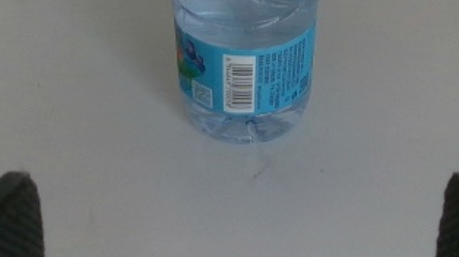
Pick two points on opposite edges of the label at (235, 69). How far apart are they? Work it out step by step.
Actual size ~ 6.1 cm
Opposite edges: (178, 69), (310, 71)
Size in pixels = sqrt((310 - 178)**2 + (71 - 69)**2) = 132 px
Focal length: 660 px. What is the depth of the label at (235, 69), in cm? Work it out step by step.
Distance = focal length * actual size / size in pixels = 660 * 6.1 / 132 = 30.5 cm
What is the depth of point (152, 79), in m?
0.36
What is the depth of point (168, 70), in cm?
36.8
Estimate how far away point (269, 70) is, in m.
0.29
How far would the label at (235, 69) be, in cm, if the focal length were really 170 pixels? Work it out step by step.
Distance = focal length * actual size / size in pixels = 170 * 6.1 / 132 = 7.9 cm
